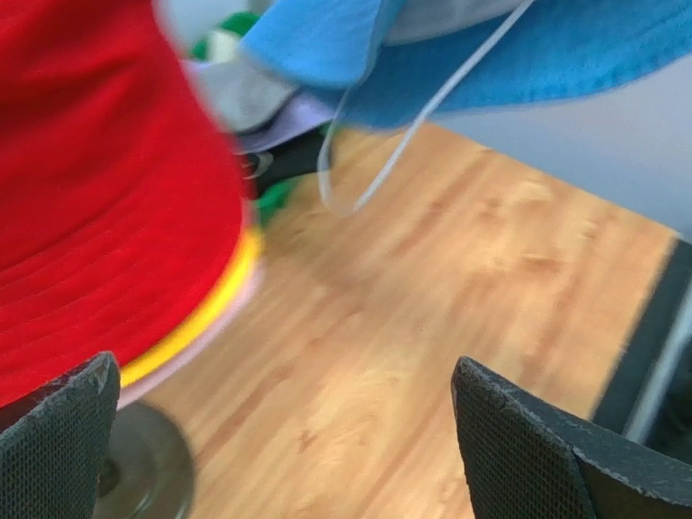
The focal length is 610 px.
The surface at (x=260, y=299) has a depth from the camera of 65.6 cm.
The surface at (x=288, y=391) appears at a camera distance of 58.4 cm.
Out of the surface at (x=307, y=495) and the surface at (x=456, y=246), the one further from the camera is the surface at (x=456, y=246).
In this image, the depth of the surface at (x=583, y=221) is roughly 79.3 cm.
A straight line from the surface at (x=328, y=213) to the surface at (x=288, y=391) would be 25.5 cm long.
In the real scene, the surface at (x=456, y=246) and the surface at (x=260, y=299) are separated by 24.6 cm, point to point.
